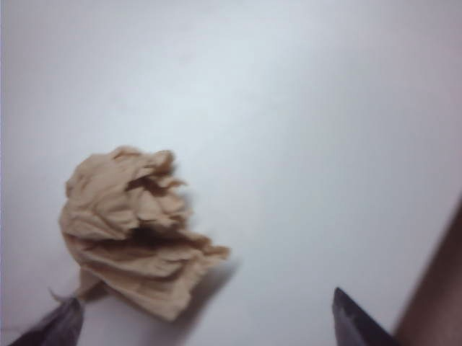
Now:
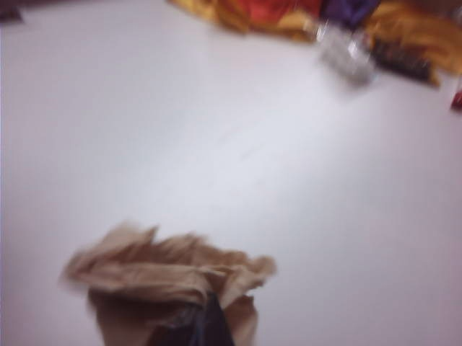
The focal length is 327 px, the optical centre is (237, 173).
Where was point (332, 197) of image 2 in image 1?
[336, 14]
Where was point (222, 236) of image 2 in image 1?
[201, 59]
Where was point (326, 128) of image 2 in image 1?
out of view
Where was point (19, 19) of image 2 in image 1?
out of view
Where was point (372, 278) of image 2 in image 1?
[375, 102]
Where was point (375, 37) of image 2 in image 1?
out of view
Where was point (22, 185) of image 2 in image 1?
out of view
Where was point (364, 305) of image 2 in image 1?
[364, 128]
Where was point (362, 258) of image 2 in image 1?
[366, 81]
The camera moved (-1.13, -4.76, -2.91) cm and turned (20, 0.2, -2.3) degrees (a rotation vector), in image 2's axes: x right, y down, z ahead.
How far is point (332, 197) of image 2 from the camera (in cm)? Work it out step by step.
Same point in image 1: (336, 14)
Lens distortion: small
With the camera's turn undone = (336, 14) rotated by (-20, -0.2, 2.3) degrees = (329, 143)
Parallax in y = 143 − 197 = -54 px
Pixels from centre = 143 − 173 = -30 px
Depth = (focal length × move down − pixels from centre × move ahead) / parallax = (327 × (-4.76) − (-30) × (-2.91)) / (-54) = (-1556.52 − 87.3) / (-54) = -1643.82 / (-54) = 30.4 cm
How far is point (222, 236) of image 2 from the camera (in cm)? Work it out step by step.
Same point in image 1: (201, 59)
Lens distortion: small
With the camera's turn undone = (201, 59) rotated by (-20, -0.2, 2.3) degrees = (204, 176)
Parallax in y = 176 − 236 = -60 px
Pixels from centre = 176 − 173 = 3 px
Depth = (focal length × move down − pixels from centre × move ahead) / parallax = (327 × (-4.76) − 3 × (-2.91)) / (-60) = (-1556.52 − (-8.73)) / (-60) = -1547.79 / (-60) = 25.8 cm
